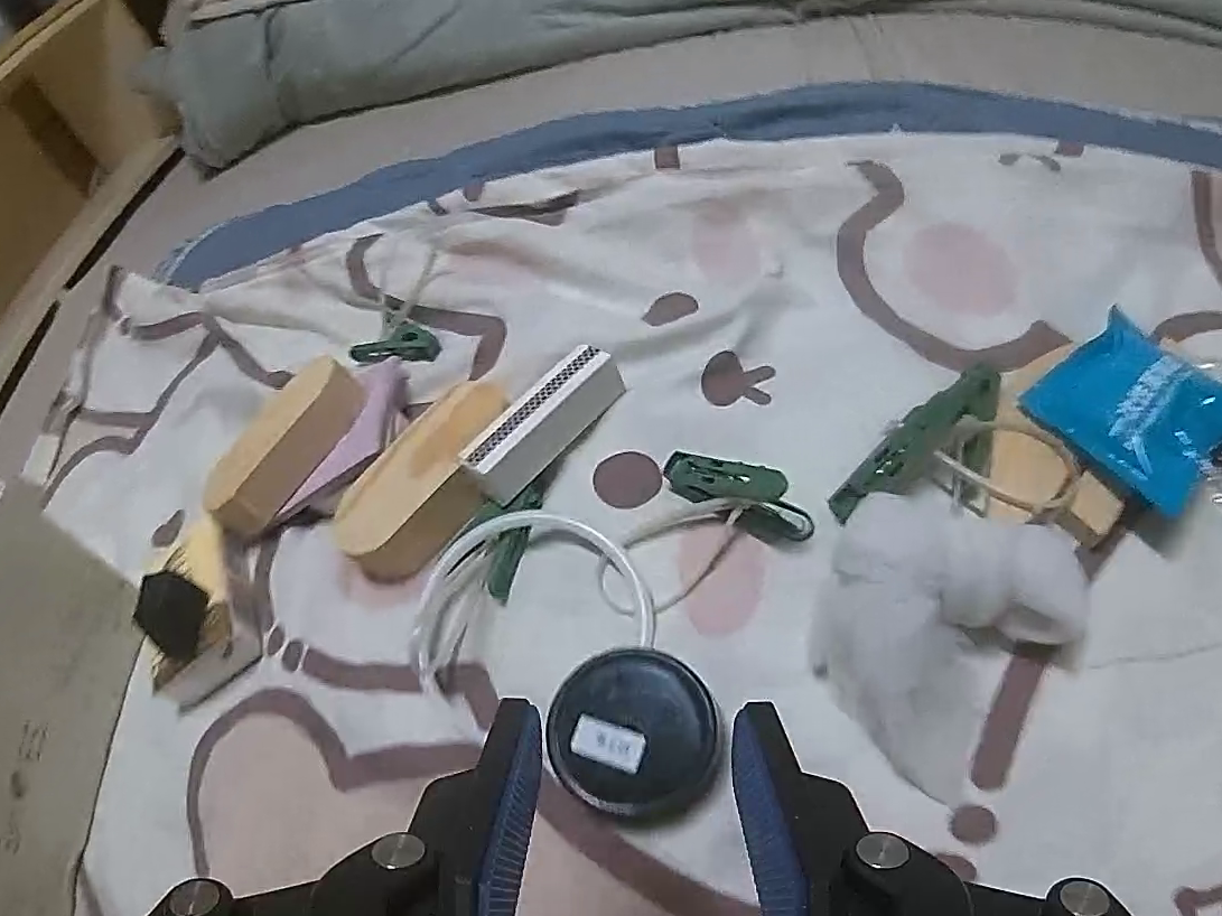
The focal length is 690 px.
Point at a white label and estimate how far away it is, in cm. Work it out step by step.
Location: (605, 742)
Opposite edges: (572, 732), (641, 755)
Apparent size = √((641 − 572)² + (755 − 732)²) = 73 px
Actual size ≈ 2.0 cm
Depth = focal length × actual size ÷ apparent size = 690 × 2.0 ÷ 73 = 18.9 cm
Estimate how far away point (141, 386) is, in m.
0.37
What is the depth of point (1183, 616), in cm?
16.4
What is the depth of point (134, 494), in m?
0.34
